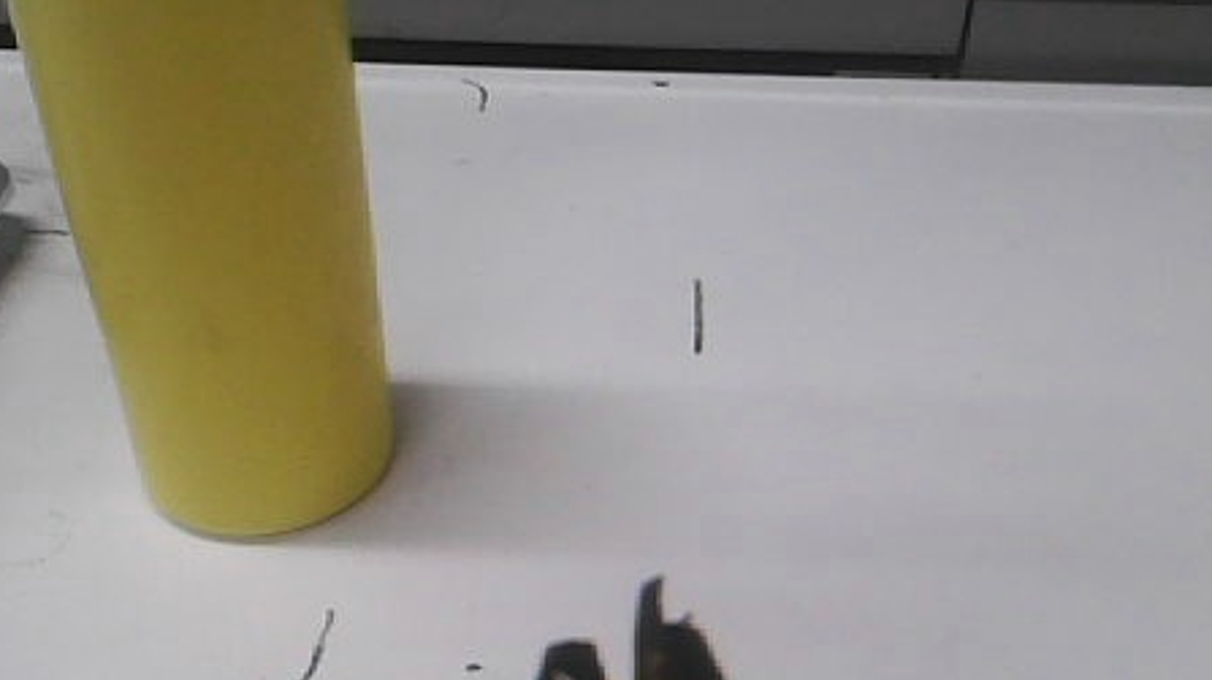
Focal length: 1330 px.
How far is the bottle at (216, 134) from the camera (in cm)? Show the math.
Physical size ~ 6.0 cm
Edges: (52, 164), (359, 108)
Apparent size = sqrt((359 - 52)**2 + (164 - 108)**2) = 312 px
Depth = focal length * physical size / apparent size = 1330 * 6.0 / 312 = 25.6 cm
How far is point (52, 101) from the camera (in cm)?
25.2
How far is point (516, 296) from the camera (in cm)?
40.6
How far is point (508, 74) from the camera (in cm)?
52.4
